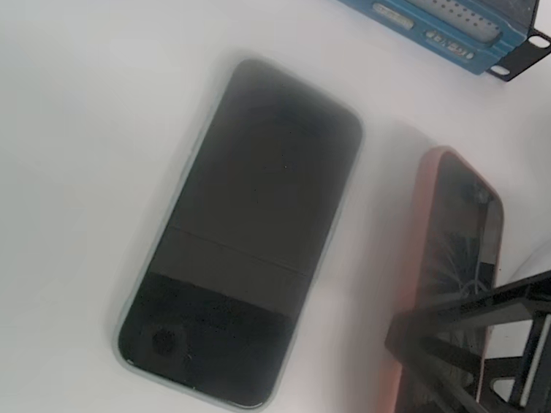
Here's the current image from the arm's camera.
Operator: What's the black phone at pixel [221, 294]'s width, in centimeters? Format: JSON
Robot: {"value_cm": 6.9}
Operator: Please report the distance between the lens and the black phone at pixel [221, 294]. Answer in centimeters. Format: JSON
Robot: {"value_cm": 21.6}
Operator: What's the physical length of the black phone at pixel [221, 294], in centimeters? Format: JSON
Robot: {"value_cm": 14.6}
